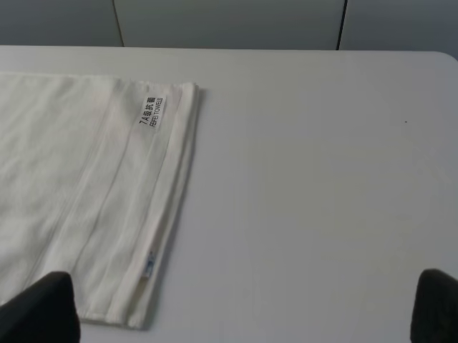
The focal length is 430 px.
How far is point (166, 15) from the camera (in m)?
0.737
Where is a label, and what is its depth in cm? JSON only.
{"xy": [153, 106], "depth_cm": 56.1}
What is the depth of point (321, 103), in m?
0.568
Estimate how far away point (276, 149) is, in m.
0.513
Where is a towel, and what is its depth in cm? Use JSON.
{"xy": [96, 146], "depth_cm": 51.4}
